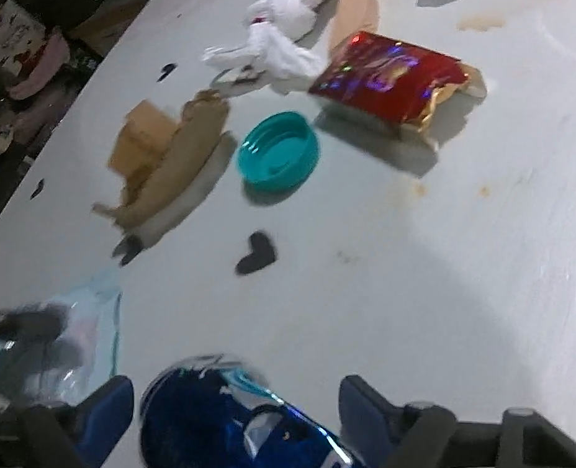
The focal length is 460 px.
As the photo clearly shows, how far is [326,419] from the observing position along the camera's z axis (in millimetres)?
185

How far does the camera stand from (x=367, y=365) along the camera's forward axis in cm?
18.9

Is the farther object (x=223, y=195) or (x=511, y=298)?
(x=223, y=195)

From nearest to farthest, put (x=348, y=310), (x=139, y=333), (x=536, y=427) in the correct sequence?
(x=536, y=427), (x=348, y=310), (x=139, y=333)

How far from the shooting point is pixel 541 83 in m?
0.205

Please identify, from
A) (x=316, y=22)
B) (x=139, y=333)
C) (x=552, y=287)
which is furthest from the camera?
(x=316, y=22)

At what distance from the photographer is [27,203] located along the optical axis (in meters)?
0.492

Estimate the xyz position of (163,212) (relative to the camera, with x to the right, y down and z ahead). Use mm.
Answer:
(-88, -16, 321)

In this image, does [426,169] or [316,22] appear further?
[316,22]

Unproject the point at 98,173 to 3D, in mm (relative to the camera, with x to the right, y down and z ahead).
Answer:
(-180, -60, 414)

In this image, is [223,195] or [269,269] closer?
[269,269]

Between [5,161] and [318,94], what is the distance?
80.39 inches

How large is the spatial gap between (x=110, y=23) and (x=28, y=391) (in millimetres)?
1856

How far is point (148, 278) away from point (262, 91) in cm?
15.7

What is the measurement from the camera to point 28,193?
0.509 metres

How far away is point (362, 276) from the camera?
21.2cm

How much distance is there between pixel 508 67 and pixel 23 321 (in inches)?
11.87

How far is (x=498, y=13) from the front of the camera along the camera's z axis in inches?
9.55

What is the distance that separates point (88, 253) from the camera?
1.162 ft

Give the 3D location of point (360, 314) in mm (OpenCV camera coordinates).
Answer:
(32, 35, 202)

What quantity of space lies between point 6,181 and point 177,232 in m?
1.959

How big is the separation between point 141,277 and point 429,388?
0.205m

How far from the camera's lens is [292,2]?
0.298 meters
